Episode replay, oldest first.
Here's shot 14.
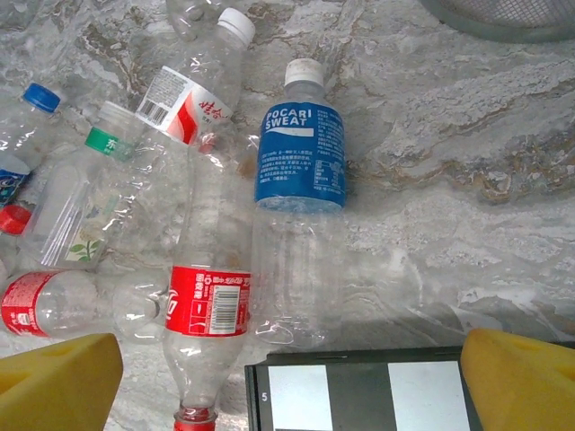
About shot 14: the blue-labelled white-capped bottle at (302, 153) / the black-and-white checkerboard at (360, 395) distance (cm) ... 15.9
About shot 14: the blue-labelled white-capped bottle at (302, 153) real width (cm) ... 6.2
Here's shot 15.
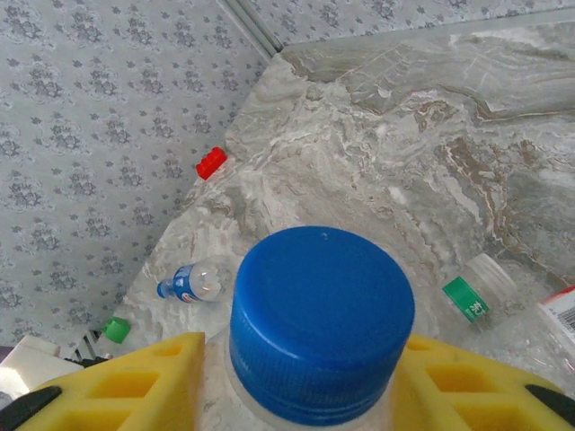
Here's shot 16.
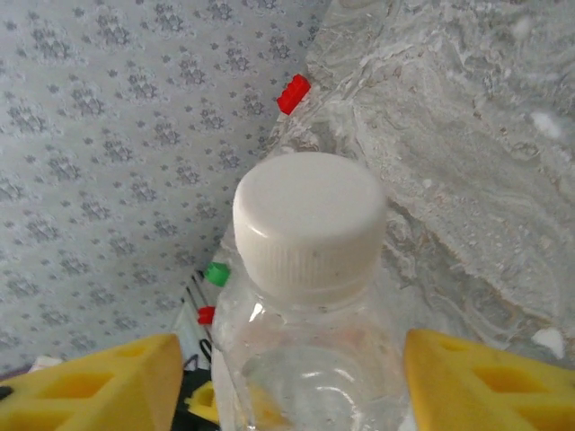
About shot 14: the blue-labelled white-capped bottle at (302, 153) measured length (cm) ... 21.8
